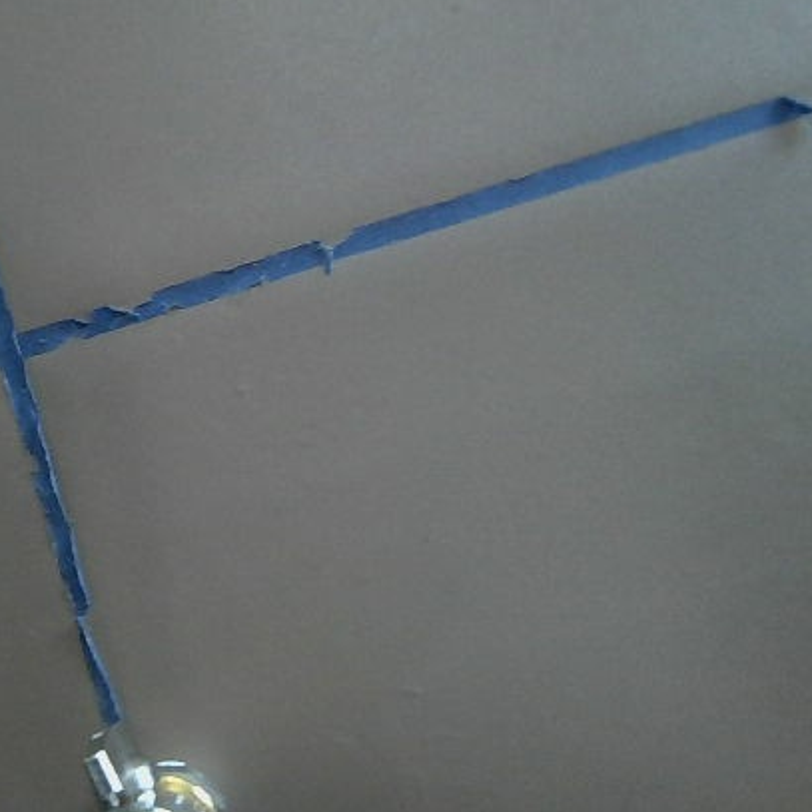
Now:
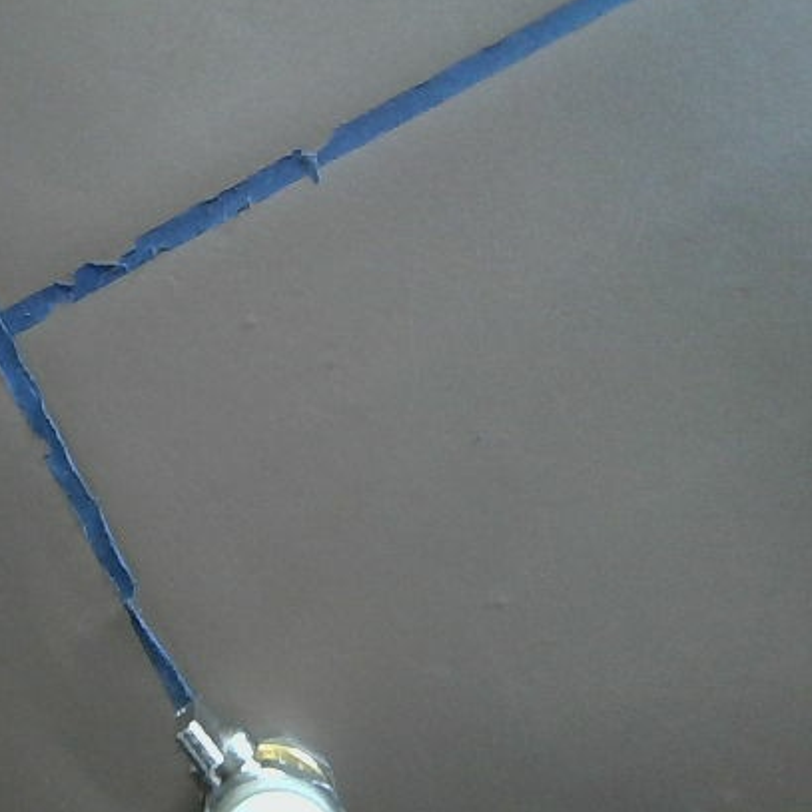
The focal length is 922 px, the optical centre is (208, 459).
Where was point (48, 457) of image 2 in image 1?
[35, 475]
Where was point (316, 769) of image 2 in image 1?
[210, 809]
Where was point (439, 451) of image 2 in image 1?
[387, 544]
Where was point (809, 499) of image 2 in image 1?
[717, 660]
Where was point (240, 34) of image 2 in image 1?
[287, 122]
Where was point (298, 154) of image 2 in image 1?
[316, 245]
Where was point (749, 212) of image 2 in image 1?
[723, 382]
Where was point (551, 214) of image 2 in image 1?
[538, 347]
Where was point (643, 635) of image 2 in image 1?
[535, 750]
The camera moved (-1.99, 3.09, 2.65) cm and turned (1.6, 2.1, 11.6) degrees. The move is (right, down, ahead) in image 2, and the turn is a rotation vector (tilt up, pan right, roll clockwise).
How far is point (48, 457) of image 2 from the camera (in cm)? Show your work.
Match in image 1: (35, 475)
Lens distortion: small
Corrected for the turn = (35, 475) rotated by (-1.6, -2.1, -11.6) degrees = (9, 539)
Disparity in y = 539 − 457 = 82 px
Pixels from centre = 539 − 459 = 80 px
Depth = (focal length × move down − pixels from centre × move ahead) / disparity = (922 × 3.09 − 80 × 2.65) / 82 = (2848.98 − 212) / 82 = 2636.98 / 82 = 32.2 cm
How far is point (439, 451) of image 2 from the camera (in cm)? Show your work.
Match in image 1: (387, 544)
Lens distortion: small
Corrected for the turn = (387, 544) rotated by (-1.6, -2.1, -11.6) degrees = (369, 535)
Disparity in y = 535 − 451 = 84 px
Pixels from centre = 535 − 459 = 76 px
Depth = (focal length × move down − pixels from centre × move ahead) / disparity = (922 × 3.09 − 76 × 2.65) / 84 = (2848.98 − 201.4) / 84 = 2647.58 / 84 = 31.5 cm
